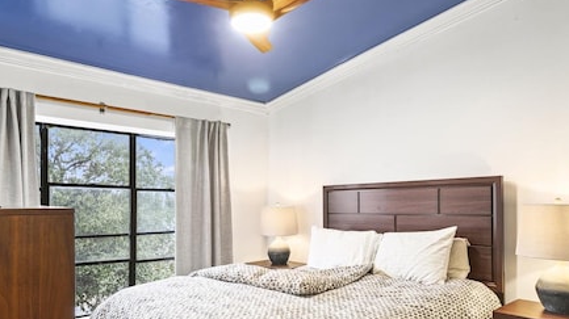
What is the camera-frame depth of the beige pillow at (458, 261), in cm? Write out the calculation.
Edges: (458, 237), (458, 279)
Real span across the view ≈ 30.9 cm
Span in pixels = 279 - 237 = 42 px
Focal length ≈ 390 px
Distance from the camera = focal length × real span / span in pixels = 390 × 30.9 / 42 = 286.9 cm
